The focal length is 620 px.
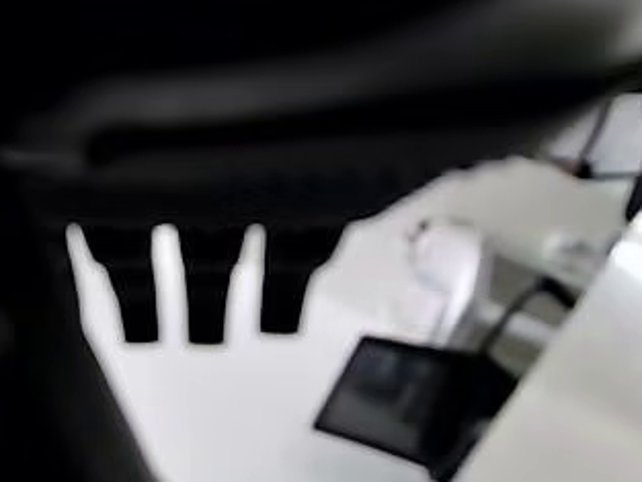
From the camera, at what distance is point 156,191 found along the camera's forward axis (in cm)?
6.6

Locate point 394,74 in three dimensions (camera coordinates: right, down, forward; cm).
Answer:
(0.6, -1.3, 5.6)

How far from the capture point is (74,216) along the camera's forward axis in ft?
0.225

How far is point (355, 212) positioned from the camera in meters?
0.080

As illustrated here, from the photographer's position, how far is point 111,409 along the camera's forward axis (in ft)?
0.201

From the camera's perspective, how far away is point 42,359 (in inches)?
2.10

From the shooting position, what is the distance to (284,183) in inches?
2.70

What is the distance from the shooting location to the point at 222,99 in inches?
2.17

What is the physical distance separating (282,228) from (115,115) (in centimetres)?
3.2

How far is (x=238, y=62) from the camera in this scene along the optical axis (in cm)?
5.3

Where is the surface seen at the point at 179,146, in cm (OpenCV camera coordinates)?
(-1.3, -0.9, 6.0)

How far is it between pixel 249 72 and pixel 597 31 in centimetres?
2.8

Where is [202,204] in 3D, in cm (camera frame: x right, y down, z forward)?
(-1.4, -0.4, 7.1)

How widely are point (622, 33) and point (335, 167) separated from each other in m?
0.026

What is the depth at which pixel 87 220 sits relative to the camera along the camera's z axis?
73mm
